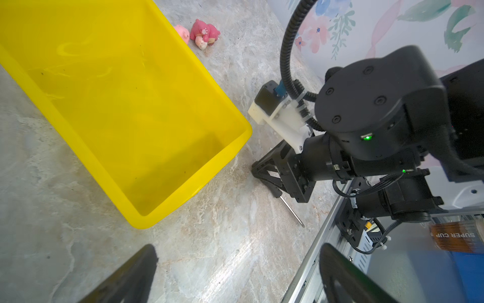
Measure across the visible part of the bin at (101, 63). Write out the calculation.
Real size ≈ 18.1 cm
Opposite edges: (57, 130), (176, 33)
Size in pixels = √((176 − 57)² + (130 − 33)²) = 154 px
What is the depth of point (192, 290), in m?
0.209
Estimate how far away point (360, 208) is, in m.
0.398
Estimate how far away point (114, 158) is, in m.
0.215
